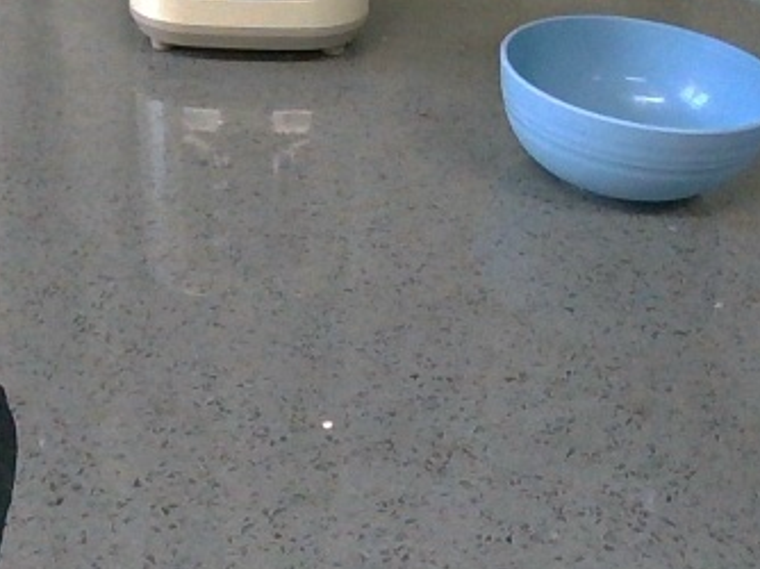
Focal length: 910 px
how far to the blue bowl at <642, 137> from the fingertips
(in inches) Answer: 12.4 in.
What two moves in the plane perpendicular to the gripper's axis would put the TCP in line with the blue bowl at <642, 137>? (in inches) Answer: Right: 5.3 in / down: 3.5 in.
